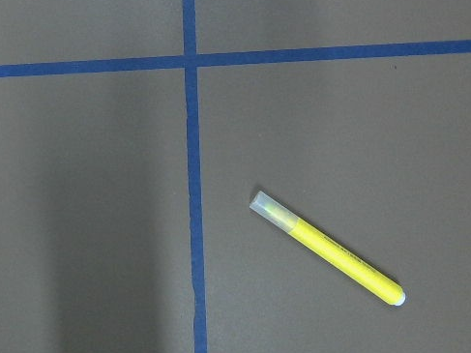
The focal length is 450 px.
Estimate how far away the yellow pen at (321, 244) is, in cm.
33.6
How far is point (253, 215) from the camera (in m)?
0.355
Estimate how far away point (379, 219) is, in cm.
34.8
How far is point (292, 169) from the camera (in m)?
0.353
